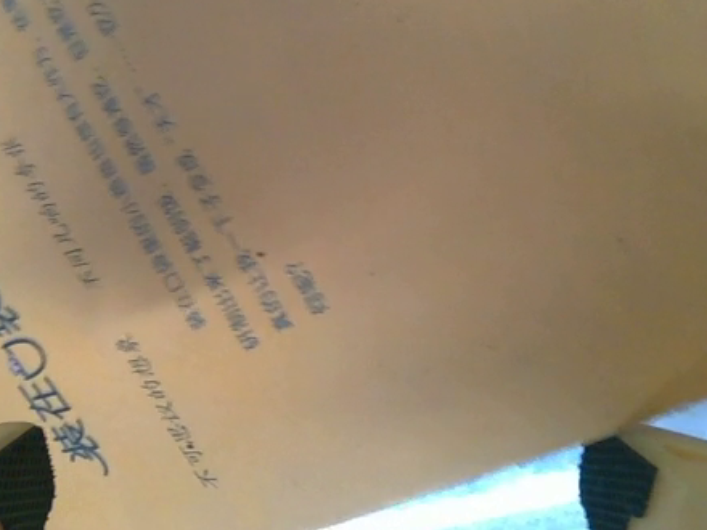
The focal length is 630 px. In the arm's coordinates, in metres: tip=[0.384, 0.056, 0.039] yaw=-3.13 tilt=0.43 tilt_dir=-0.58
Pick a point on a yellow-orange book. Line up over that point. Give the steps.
Yellow-orange book: pixel (410, 113)
Going straight down, the gripper lands at: (340, 418)
Offset right in the picture ≈ 0.011 m
Offset up in the picture ≈ 0.050 m
Picture right, in the arm's axes = (cos(yaw), sin(yaw)) = (cos(-3.13), sin(-3.13)) = (-1.000, -0.012)
Picture up, in the arm's axes = (-sin(yaw), cos(yaw)) = (0.012, -1.000)
Move = offset right * picture right + offset up * picture up = 0.011 * (-1.000, -0.012) + 0.050 * (0.012, -1.000) = (-0.010, -0.050) m
Target = tip + move = (0.384, 0.056) + (-0.010, -0.050) = (0.374, 0.006) m
Length of the move = sqrt((-0.010)^2 + (-0.050)^2) = 0.051 m
Lined up before moving (within 0.02 m)? 0.051 >= 0.02, so no
